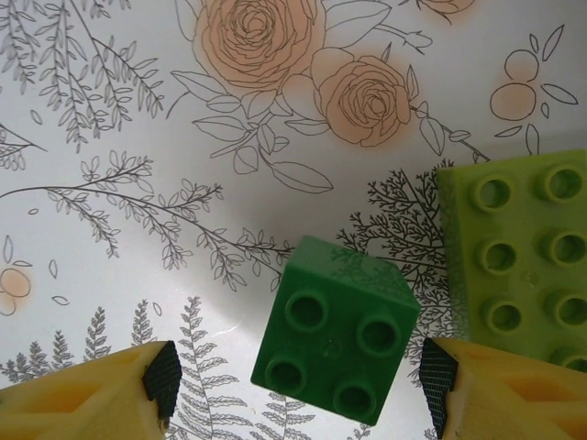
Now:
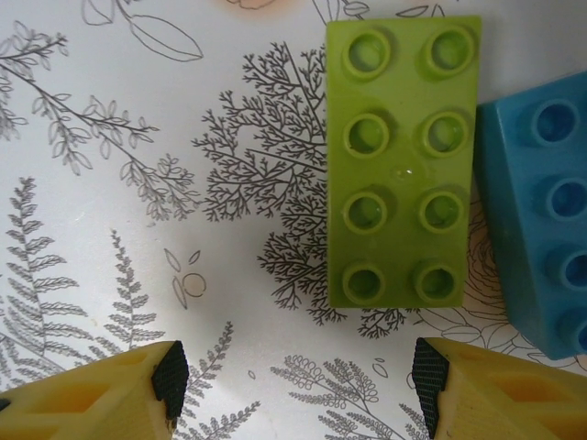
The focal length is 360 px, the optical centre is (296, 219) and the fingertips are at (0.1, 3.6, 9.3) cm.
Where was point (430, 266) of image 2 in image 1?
[571, 358]
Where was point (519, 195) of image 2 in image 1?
out of view
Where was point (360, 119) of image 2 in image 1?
[494, 244]
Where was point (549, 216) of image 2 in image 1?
out of view
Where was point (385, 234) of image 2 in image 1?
[524, 332]
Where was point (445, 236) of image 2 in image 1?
[579, 330]
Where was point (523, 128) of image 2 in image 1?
out of view
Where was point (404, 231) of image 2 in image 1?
[541, 328]
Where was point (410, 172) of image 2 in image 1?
[541, 280]
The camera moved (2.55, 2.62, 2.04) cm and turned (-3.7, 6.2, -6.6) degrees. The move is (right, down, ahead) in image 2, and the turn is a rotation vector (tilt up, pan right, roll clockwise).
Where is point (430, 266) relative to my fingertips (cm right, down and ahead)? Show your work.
In image 1: (571, 358)
Lens distortion: small
Without the rotation = (571, 358) rotated by (3.7, -6.2, 6.6) degrees = (494, 349)
Shift in y = 349 - 266 = 83 px
Pixels from centre = 349 - 219 = 130 px
Depth = (focal length * move down - pixels from centre * move ahead) / shift = (360 * 2.62 - 130 * 2.04) / 83 = (943.2 - 265.2) / 83 = 678 / 83 = 8.2 cm
Right of the camera = (x - centre x) * depth / focal length = (430 - 296) * 8.2 / 360 = 3.1 cm
Down from the camera = (y - centre y) * depth / focal length = (266 - 219) * 8.2 / 360 = 1.1 cm
From the fingertips = (right, down, depth) - fingertips = (3.1, 1.1, 8.2) - (0.1, 3.6, 9.3) = (3.0, -2.5, -1.1) cm
Is that point where the fingertips would close? no
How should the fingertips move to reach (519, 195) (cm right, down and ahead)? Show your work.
In image 1: out of view, so can't triangulate
Depth by eye: about 7.8 cm
Right of the camera = (x - centre x) * depth / focal length = (519 - 296) * 7.8 / 360 = 4.8 cm
Down from the camera = (y - centre y) * depth / focal length = (195 - 219) * 7.8 / 360 = -0.5 cm
From the fingertips = (right, down, depth) - fingertips = (4.8, -0.5, 7.8) - (0.1, 3.6, 9.3) = (4.7, -4.1, -1.5) cm
Is that point where the fingertips would close? no
